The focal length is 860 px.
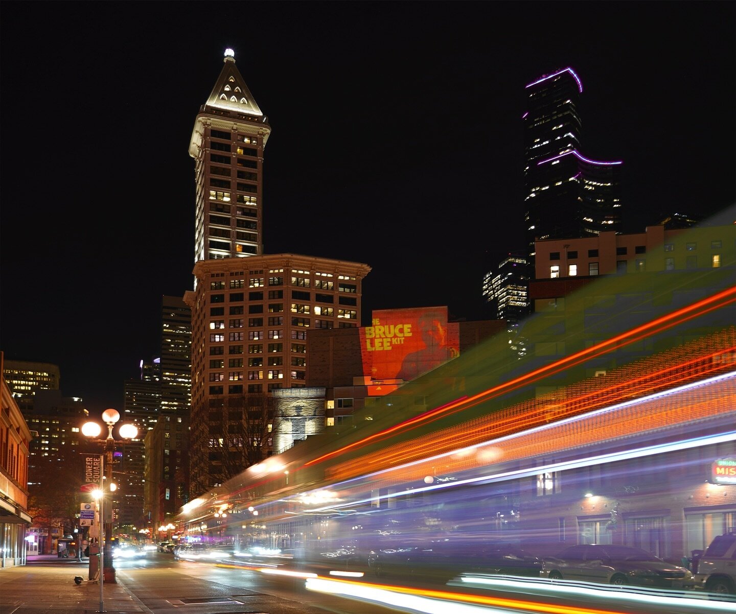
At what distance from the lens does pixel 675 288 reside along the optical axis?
1516cm

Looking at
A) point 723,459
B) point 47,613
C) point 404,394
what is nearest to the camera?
point 723,459

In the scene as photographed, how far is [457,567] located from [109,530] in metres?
22.2

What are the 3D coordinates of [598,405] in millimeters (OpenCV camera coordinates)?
(3531, 1509, 13234)

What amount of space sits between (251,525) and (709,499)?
37.0m

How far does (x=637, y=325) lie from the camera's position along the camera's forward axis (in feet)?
45.0

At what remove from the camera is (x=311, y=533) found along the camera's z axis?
3069 cm

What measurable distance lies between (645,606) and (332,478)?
16.4m

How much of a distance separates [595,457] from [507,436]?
362cm

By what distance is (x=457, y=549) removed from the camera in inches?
726

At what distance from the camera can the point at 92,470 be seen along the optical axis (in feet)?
92.6

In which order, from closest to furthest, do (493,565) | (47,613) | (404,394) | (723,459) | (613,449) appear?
(723,459) → (613,449) → (493,565) → (47,613) → (404,394)

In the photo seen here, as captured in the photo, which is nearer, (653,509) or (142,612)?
(653,509)

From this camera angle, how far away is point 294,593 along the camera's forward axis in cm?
2883

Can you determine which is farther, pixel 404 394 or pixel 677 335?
pixel 404 394

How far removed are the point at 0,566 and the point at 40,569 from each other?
2308mm

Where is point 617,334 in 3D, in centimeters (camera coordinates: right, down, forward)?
(408, 45, 1409)

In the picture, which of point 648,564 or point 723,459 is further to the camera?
point 648,564

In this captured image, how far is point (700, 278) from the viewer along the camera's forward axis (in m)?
14.9

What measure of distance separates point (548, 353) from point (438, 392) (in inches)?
202

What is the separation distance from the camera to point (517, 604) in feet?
55.3

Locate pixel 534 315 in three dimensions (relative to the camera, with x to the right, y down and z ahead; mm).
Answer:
(14132, 716, 73312)

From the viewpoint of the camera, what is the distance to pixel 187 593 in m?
29.1
